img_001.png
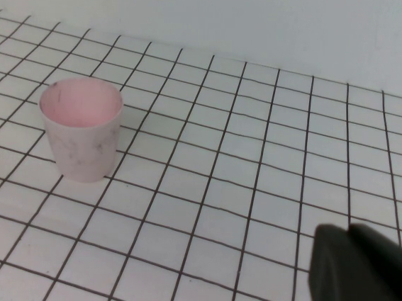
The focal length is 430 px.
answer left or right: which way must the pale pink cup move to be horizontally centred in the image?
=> right
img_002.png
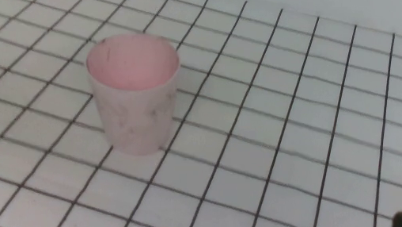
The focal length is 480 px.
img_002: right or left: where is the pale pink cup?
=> left
